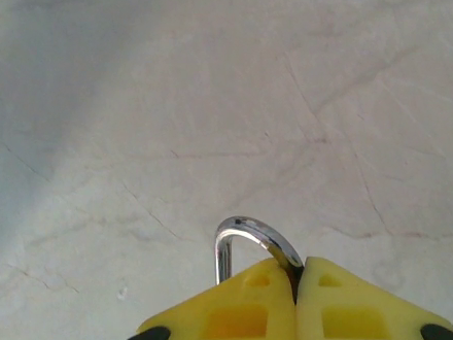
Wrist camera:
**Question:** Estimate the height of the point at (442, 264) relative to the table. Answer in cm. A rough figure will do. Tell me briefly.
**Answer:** Measured up from the table, the point at (442, 264) is at 0 cm.

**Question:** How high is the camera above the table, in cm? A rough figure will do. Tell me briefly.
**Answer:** The lens's height over the table is 21 cm.

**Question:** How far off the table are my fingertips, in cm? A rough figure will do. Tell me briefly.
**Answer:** The tool tip's height over the table is 12 cm.

